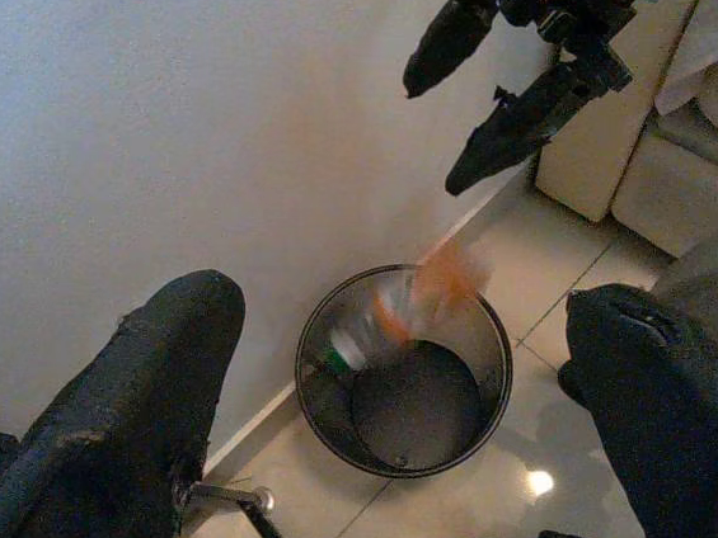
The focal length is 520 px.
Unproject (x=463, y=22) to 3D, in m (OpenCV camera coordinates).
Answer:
(0.057, -0.136, 0.280)

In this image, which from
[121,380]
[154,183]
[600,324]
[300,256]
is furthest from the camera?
[300,256]

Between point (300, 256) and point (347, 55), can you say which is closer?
point (347, 55)

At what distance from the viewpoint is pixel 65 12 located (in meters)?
0.29

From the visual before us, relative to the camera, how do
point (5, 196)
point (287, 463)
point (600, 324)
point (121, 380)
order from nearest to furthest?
point (121, 380) → point (600, 324) → point (5, 196) → point (287, 463)

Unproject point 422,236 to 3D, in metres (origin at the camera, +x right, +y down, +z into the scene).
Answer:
(0.101, -0.052, 0.825)

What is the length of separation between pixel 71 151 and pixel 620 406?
361 mm

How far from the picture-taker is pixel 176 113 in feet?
1.24

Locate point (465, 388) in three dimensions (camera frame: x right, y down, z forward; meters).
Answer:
(0.170, 0.191, 0.830)

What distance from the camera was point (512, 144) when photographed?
0.25 m

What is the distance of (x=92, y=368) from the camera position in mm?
68

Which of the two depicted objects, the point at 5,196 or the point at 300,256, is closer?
the point at 5,196

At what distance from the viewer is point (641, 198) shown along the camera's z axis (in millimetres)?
829

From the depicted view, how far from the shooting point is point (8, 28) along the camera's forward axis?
0.891 feet

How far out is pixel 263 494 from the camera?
32.41 inches

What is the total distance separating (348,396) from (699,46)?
0.66 metres

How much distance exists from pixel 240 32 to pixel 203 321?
34.9 centimetres

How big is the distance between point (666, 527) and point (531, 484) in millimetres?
801

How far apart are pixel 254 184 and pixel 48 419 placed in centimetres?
43.8

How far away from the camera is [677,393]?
70mm

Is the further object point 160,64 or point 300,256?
point 300,256

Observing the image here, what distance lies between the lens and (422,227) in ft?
2.63

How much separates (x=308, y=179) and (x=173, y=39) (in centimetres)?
21.4
